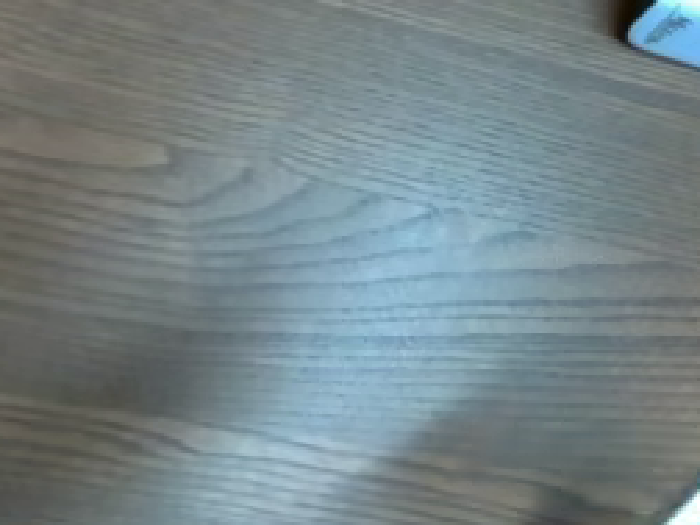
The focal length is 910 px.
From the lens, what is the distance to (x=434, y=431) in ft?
1.478

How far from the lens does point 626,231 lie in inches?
18.69

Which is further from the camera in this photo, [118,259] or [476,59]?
[476,59]

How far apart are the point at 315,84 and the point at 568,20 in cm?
14.4

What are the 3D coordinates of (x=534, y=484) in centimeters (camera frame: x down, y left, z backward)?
(11.3, -9.5, -45.8)

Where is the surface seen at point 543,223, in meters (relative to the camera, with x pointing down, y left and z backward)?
(-0.020, -0.102, -0.467)

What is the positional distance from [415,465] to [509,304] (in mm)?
93

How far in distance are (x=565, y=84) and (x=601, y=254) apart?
0.093 m

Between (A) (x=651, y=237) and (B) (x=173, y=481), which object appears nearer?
(B) (x=173, y=481)

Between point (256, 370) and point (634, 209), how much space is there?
0.216 metres

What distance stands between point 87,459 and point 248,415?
0.240 ft

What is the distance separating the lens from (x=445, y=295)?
0.456 metres

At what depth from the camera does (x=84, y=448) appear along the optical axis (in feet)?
1.387

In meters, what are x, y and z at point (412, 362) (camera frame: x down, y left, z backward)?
(0.049, -0.032, -0.451)

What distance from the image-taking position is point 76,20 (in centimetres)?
43.2

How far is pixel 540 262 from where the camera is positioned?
465 millimetres

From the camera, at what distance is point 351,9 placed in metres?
0.455

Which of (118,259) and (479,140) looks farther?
(479,140)

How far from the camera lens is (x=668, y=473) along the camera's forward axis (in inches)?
18.54

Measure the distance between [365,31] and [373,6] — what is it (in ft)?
0.046

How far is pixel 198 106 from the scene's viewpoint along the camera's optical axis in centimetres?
44.0
